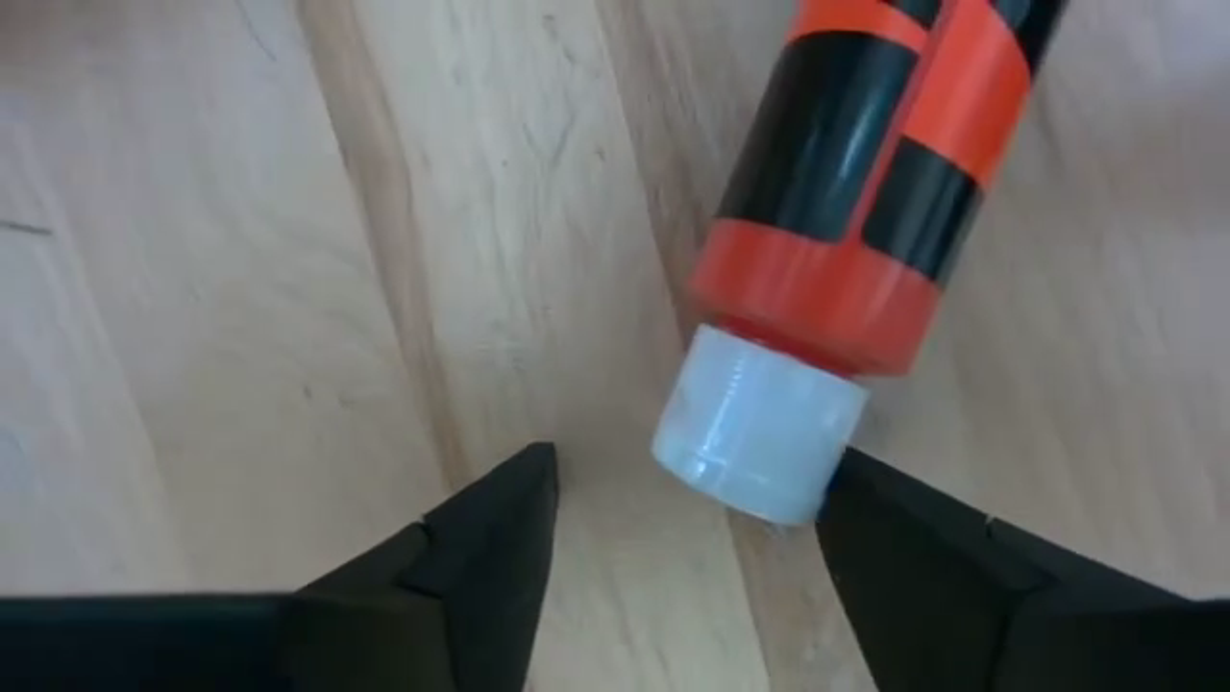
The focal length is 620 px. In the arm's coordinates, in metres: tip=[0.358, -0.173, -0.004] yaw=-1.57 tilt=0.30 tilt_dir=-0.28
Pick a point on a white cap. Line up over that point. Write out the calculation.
White cap: at (762, 414)
Where the gripper would land: (677, 460)
Error right in the picture ≈ 0.006 m
Error up in the picture ≈ 0.012 m
Picture right, in the arm's axes = (cos(yaw), sin(yaw)) = (cos(-1.57), sin(-1.57)) = (0.001, -1.000)
Picture up, in the arm's axes = (-sin(yaw), cos(yaw)) = (1.000, 0.001)
Move = error right × picture right + error up × picture up = 0.006 × (0.001, -1.000) + 0.012 × (1.000, 0.001) = (0.012, -0.006) m
Goal = tip + move = (0.358, -0.173) + (0.012, -0.006) = (0.370, -0.179) m
Distance to move = √(0.012² + (-0.006)²) = 0.013 m
Lined up before the move (within 0.02 m)? 0.013 < 0.02, so yes
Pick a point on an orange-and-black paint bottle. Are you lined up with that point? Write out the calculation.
Orange-and-black paint bottle: at (908, 74)
Where the gripper would land: (677, 460)
Error right in the picture ≈ 0.021 m
Error up in the picture ≈ 0.054 m
Picture right, in the arm's axes = (cos(yaw), sin(yaw)) = (cos(-1.57), sin(-1.57)) = (0.001, -1.000)
Picture up, in the arm's axes = (-sin(yaw), cos(yaw)) = (1.000, 0.001)
Move = error right × picture right + error up × picture up = 0.021 × (0.001, -1.000) + 0.054 × (1.000, 0.001) = (0.054, -0.021) m
Goal = tip + move = (0.358, -0.173) + (0.054, -0.021) = (0.412, -0.194) m
Distance to move = √(0.054² + (-0.021)²) = 0.058 m
Lined up (within 0.02 m)? 0.058 ≥ 0.02, so no
